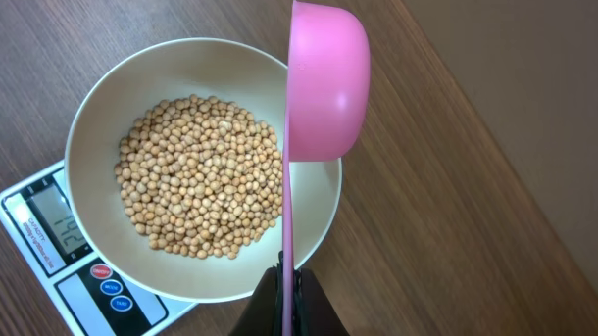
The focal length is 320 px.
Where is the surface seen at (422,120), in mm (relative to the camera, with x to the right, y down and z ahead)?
(149, -58, 390)

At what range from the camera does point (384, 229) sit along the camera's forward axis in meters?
0.342

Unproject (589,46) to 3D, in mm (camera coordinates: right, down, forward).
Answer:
(274, -115, 306)

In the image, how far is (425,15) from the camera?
41.0 centimetres

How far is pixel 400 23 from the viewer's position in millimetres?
411

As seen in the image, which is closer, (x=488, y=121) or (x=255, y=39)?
(x=255, y=39)

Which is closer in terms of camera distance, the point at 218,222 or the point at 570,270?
the point at 218,222

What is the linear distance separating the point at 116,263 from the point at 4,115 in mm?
185

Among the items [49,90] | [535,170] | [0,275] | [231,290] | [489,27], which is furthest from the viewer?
[535,170]

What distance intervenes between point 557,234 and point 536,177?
86mm

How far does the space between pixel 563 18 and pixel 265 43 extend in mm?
291

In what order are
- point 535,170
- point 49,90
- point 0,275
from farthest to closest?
point 535,170 > point 49,90 > point 0,275

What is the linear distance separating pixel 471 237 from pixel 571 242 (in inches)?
6.16

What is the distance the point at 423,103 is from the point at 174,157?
0.305m

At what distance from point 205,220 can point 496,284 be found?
348mm

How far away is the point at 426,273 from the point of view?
0.348 meters

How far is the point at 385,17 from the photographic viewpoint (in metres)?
0.405

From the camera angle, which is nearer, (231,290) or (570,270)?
(231,290)

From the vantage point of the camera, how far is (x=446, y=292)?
35.2 centimetres

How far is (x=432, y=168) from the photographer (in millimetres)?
381

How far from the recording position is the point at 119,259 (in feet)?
0.574

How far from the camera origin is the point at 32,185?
230 mm

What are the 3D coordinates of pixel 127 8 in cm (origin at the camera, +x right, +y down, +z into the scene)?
(-16.5, -15.4, 29.8)
